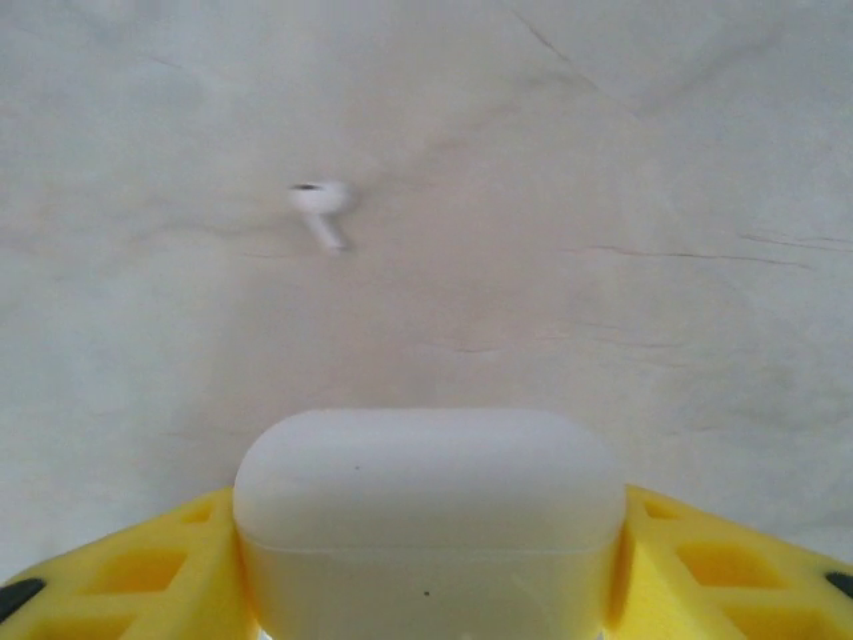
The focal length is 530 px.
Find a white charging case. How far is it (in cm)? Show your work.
Position in the image: (469, 523)
Endpoints: (236, 524), (621, 524)
Apparent size = 621 - 236 = 385 px
True size ≈ 5.4 cm
Depth = focal length × true size / apparent size = 530 × 5.4 / 385 = 7.4 cm
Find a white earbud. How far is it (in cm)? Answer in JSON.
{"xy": [317, 200], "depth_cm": 22.0}
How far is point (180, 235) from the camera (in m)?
0.277
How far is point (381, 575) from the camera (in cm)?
7.3
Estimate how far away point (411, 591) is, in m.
0.073
